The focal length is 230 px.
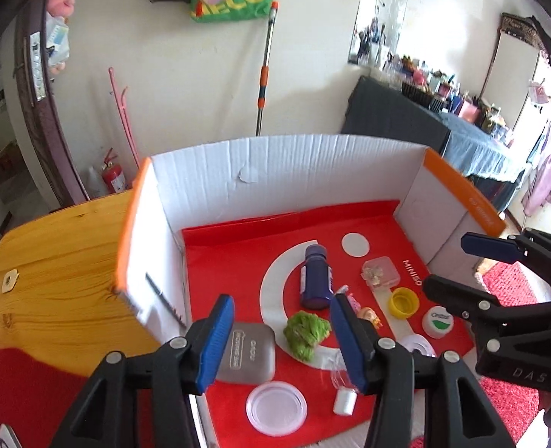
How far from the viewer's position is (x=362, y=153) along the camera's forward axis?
20.9 cm

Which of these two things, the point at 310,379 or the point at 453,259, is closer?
the point at 310,379

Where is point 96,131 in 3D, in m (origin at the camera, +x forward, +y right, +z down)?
(0.906, -0.973, -0.525)

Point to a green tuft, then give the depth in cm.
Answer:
(306, 331), 15.3 cm

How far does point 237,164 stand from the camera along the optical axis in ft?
0.604

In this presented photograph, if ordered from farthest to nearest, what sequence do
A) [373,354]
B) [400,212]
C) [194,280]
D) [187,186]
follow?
[400,212] > [194,280] > [187,186] > [373,354]

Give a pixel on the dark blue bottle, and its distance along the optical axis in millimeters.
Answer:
(315, 280), 186 millimeters

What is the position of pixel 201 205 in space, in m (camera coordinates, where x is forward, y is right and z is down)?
(0.198, -0.066, -0.017)

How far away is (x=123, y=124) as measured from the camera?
901 millimetres

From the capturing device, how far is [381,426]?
0.036 meters

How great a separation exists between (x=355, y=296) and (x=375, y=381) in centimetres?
15.4

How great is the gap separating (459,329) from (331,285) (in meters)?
0.156

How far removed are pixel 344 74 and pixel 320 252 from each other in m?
1.243

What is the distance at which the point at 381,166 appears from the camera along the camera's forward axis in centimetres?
22.3

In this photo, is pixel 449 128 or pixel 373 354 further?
pixel 449 128

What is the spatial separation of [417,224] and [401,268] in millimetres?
63

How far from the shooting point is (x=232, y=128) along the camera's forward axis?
116.8 centimetres

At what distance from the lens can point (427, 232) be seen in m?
0.231

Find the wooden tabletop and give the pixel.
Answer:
[55,265]

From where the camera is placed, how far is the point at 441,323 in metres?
0.162
